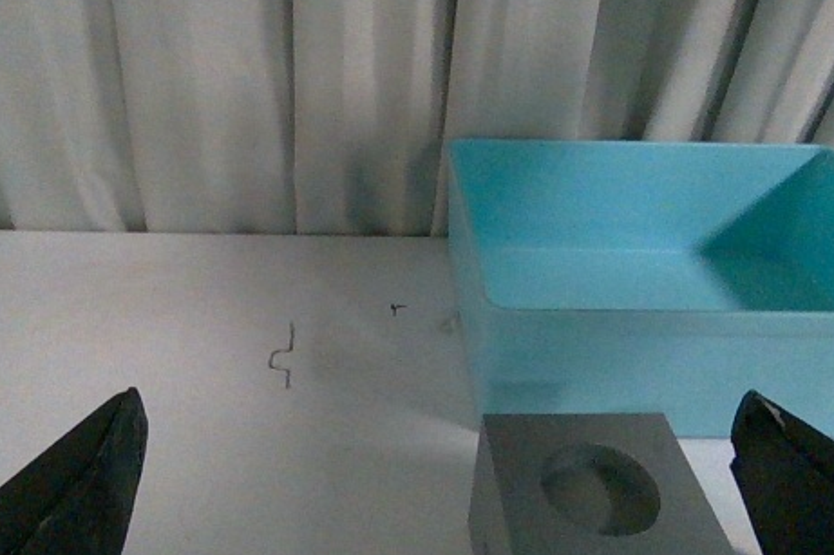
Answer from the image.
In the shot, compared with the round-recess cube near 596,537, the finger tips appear higher.
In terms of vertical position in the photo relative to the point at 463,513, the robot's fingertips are further up.
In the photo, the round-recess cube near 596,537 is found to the right of the gripper.
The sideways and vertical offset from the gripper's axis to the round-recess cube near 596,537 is 87 millimeters to the right and 175 millimeters down.
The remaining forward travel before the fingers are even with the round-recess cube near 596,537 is 114 millimeters.
